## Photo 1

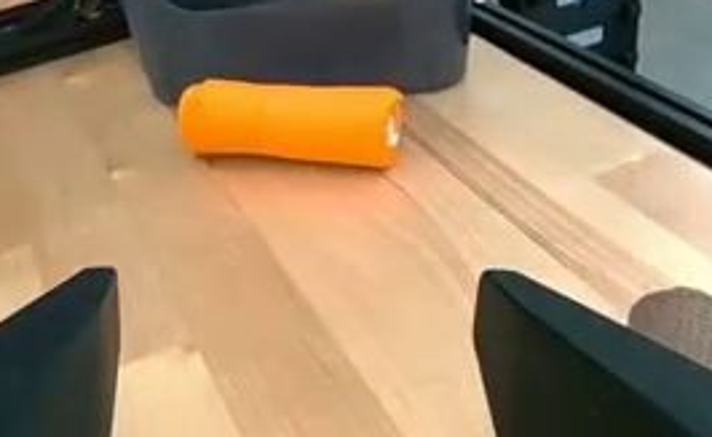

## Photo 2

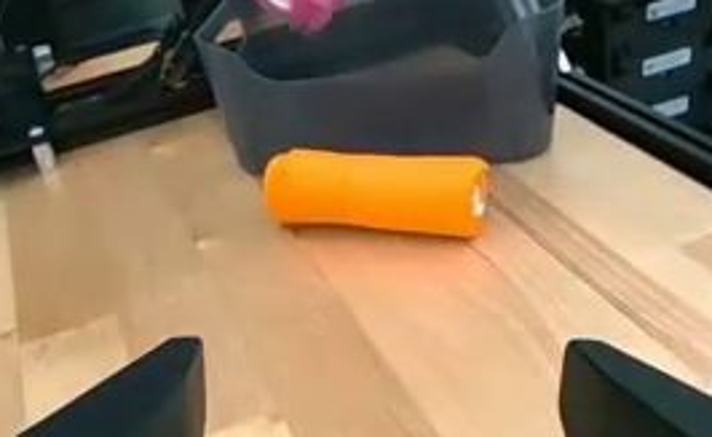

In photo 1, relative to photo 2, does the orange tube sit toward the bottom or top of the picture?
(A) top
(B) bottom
(A) top
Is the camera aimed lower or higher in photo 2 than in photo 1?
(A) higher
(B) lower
(A) higher
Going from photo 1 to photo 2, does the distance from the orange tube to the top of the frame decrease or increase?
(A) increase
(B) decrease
(A) increase
